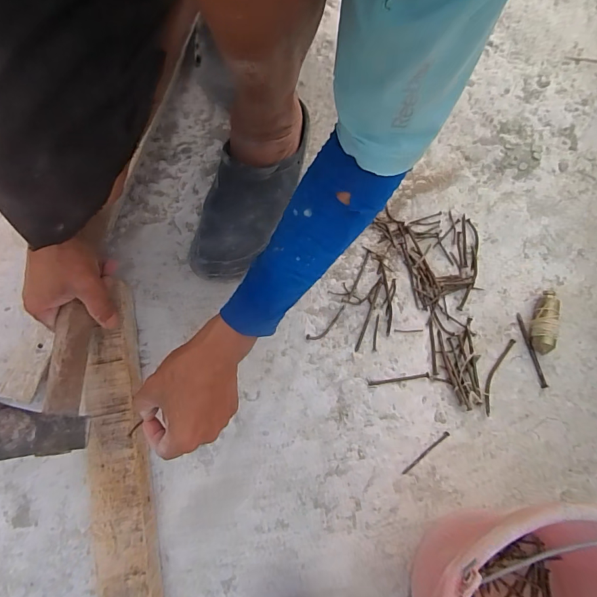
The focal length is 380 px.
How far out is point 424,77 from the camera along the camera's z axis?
0.240 m

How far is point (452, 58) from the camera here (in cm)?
23.2

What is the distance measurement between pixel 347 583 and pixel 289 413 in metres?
0.193

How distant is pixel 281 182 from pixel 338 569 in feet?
1.506

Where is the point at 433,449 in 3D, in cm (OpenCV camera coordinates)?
(16.1, 18.1, 45.9)

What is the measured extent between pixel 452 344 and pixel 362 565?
27.8cm

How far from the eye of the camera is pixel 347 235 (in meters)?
0.319

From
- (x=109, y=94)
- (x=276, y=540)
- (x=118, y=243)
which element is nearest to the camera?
(x=109, y=94)

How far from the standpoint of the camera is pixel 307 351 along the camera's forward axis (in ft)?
1.575

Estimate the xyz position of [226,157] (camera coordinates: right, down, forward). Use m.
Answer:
(-0.087, -0.168, 0.444)

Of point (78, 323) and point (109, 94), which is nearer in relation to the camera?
point (109, 94)

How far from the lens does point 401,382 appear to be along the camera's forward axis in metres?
0.473

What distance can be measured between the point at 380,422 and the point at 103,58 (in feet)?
1.485

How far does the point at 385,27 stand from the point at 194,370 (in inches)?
11.21

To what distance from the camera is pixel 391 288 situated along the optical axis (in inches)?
19.60

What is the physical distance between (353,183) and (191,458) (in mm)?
361

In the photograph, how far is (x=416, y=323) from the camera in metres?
0.495

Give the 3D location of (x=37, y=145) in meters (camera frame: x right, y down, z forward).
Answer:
(-0.184, -0.108, 0.258)

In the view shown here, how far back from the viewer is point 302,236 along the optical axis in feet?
1.040

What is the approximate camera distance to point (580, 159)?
55.4 centimetres

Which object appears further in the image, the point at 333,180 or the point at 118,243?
the point at 118,243

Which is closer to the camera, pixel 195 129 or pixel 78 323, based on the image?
pixel 78 323

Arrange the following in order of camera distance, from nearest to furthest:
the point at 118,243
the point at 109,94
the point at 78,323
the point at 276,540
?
the point at 109,94 → the point at 78,323 → the point at 276,540 → the point at 118,243
